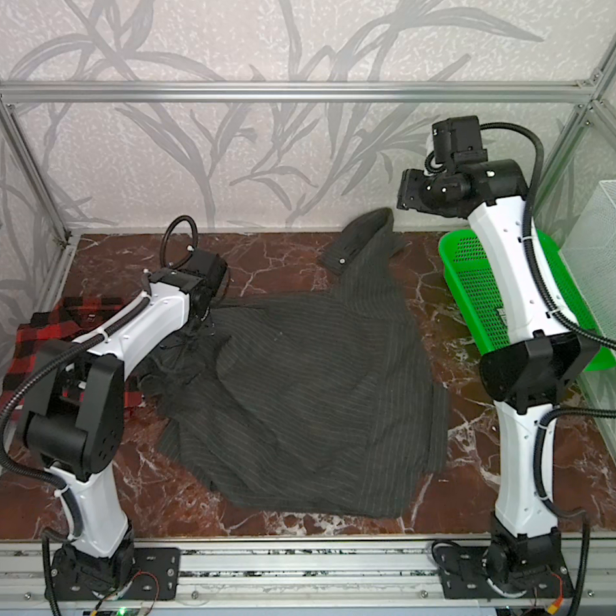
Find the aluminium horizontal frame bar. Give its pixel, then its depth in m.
(12, 96), 0.967 m
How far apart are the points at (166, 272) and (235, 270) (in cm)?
47.1
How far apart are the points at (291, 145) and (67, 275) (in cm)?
62.5
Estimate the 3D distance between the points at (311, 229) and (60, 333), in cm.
66.0
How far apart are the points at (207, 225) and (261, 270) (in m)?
0.22
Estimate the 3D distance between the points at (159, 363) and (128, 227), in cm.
50.4
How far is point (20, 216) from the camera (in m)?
1.11
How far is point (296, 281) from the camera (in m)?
1.15
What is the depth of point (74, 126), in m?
1.05
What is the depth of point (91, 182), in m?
1.18
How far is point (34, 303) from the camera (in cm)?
116.9
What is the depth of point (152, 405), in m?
0.94
